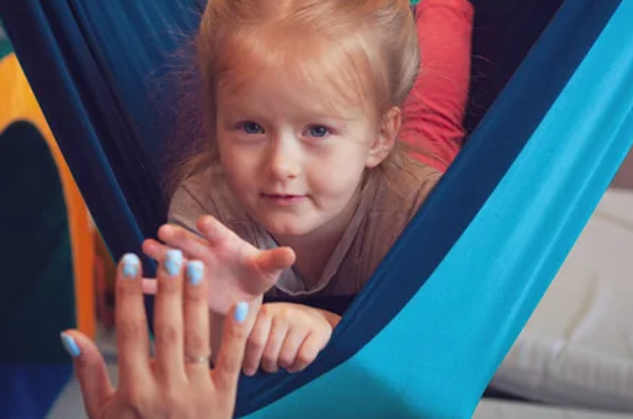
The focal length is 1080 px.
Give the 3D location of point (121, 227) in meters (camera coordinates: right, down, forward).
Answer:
(-0.18, 0.02, 1.00)

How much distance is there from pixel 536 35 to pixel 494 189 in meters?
0.44

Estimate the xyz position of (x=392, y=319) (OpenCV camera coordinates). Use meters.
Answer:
(0.06, 0.09, 0.91)

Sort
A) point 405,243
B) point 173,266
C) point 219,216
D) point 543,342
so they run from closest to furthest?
point 173,266 < point 405,243 < point 219,216 < point 543,342

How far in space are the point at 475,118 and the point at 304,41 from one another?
15.2 inches

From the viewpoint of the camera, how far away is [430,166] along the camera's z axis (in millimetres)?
1247

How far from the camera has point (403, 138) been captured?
50.6 inches

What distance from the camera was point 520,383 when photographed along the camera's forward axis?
77.2 inches

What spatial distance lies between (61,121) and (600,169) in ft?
1.71

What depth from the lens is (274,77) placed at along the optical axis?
986mm

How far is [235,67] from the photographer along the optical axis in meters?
1.01

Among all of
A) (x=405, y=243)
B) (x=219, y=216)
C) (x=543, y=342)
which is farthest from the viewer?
(x=543, y=342)

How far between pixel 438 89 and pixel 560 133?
350 mm

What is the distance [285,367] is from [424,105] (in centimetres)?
50

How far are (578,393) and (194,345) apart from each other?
4.25ft

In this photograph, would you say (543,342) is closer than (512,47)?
No

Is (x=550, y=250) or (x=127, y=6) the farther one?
(x=127, y=6)

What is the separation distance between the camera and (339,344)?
2.98 feet

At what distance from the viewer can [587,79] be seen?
3.32ft

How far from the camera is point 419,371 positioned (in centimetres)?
94

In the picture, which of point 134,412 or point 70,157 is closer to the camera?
point 134,412

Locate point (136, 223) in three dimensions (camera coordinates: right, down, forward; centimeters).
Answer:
(-17, 1, 99)

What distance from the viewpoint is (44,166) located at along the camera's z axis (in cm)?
182
